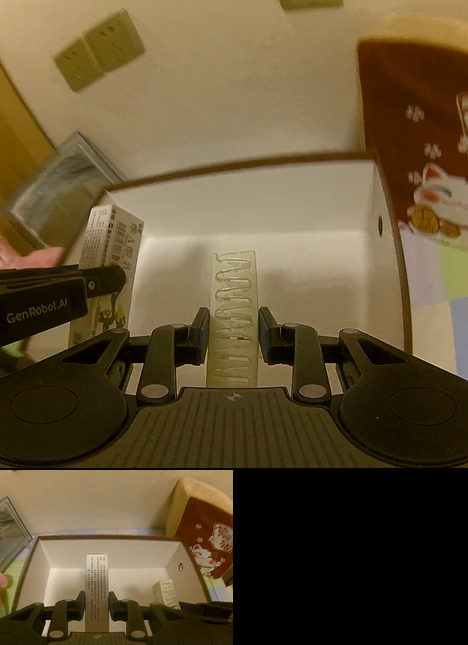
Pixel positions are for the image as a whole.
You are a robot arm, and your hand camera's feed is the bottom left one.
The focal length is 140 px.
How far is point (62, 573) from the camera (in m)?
0.360
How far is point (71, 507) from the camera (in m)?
0.411
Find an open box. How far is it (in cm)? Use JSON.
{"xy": [174, 561], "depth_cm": 32.7}
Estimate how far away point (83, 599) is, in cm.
12.0
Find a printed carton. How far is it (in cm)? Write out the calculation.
Position in the image: (97, 580)
Endpoints: (85, 593), (108, 593)
Span in the image = 108 - 85 = 23 px
Actual span ~ 2.3 cm
Distance from the camera = focal length * actual span / span in the image = 140 * 2.3 / 23 = 14.0 cm
